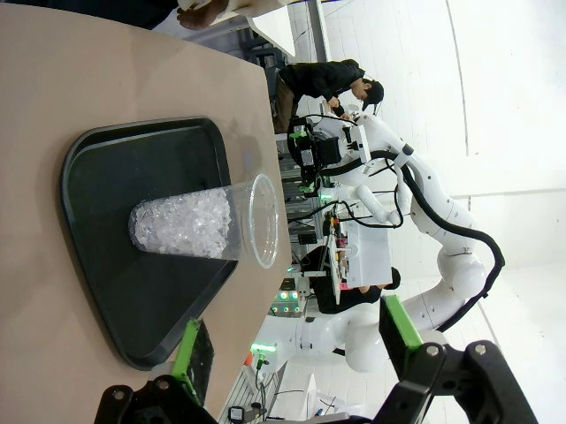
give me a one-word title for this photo robotics
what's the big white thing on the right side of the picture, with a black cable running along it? a robot arm
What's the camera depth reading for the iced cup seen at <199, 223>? approximately 29 centimetres
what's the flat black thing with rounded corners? a tray
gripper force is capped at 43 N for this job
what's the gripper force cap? 43 N
